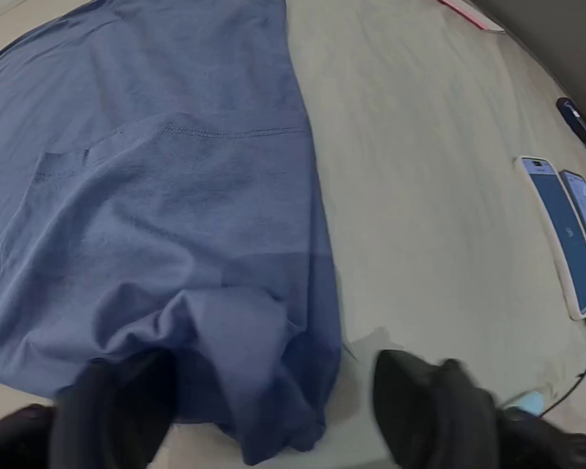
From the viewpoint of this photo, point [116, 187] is 144 millimeters away.
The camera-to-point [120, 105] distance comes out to 162 millimeters.
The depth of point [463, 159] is 177 millimeters.
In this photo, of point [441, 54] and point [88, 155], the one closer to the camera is point [88, 155].
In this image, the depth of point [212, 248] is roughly 137 millimeters.
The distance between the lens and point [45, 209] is 126 millimeters.
